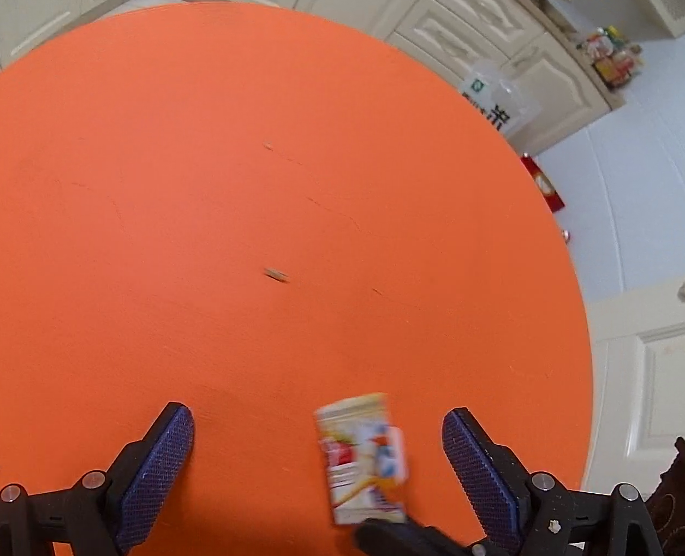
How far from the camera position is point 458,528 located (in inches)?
5.11

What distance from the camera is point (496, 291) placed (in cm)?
18.9

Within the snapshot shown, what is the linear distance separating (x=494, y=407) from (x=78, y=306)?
0.196 m

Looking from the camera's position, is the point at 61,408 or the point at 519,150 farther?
the point at 519,150

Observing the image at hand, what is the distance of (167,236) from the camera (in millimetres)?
115

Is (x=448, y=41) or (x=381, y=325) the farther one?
(x=448, y=41)

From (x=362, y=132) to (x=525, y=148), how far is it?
54.18 inches

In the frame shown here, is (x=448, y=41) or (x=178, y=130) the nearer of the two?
(x=178, y=130)

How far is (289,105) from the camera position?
16.5 cm

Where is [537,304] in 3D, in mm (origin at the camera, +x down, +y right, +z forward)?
(15, 135, 208)

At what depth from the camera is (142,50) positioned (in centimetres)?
13.6

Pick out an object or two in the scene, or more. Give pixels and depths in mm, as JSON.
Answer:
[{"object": "orange bench", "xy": [152, 208], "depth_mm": 115}]

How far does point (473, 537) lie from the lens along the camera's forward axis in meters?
0.132

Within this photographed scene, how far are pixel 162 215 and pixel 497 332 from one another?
0.176 m

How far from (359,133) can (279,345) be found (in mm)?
126

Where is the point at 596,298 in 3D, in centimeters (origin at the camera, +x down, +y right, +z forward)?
(2.9, 67.2, 71.8)

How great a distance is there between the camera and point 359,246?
152 millimetres

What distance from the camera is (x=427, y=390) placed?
0.474ft
